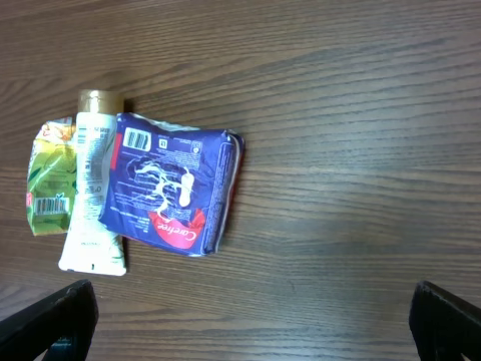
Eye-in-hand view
Stitching this image onto the right end of a panorama, would the tube sit nearer the stitch line than the far edge? -> Yes
After a 90-degree clockwise rotation of the image, is the purple pack positioned above or below the packet located at <52, 159>? -> Below
If the arm must grab whichever item is horizontally nearer the left edge of the image, which does it take, the packet located at <52, 159> or the barcode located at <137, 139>? -> The packet
If the gripper visits the purple pack and then comes home, is the outward part of the trip rightward as seen from the wrist camera? -> No
